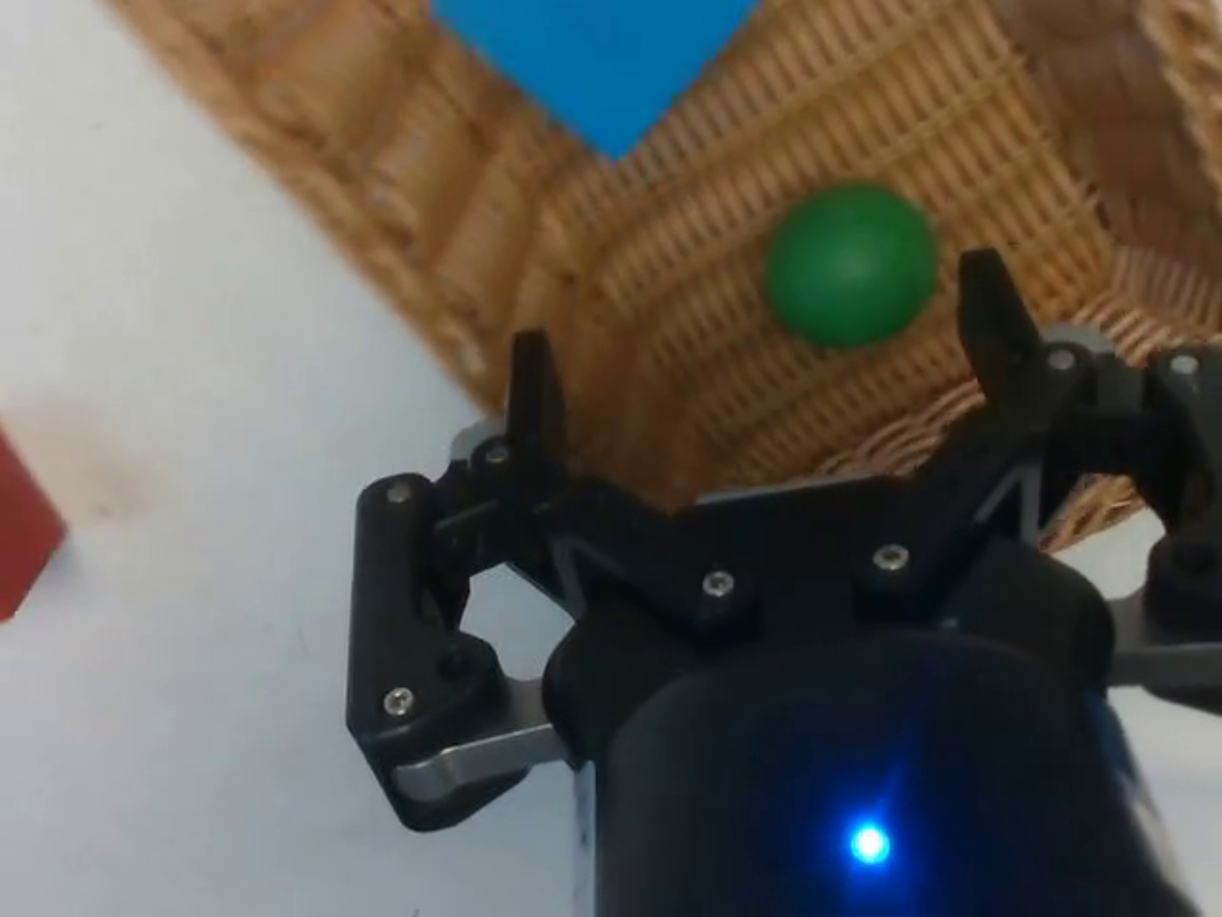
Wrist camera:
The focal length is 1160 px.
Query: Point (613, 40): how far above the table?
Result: 0.069 meters
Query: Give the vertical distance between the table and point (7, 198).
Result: 0.000 meters
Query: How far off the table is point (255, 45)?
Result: 0.047 meters
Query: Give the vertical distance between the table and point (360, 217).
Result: 0.061 meters
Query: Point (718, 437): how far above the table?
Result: 0.015 meters
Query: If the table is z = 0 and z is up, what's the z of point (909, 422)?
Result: 0.016 meters
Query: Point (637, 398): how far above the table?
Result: 0.026 meters
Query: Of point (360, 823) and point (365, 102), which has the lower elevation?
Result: Point (360, 823)
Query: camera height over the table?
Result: 0.315 meters
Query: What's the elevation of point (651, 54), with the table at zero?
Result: 0.070 meters
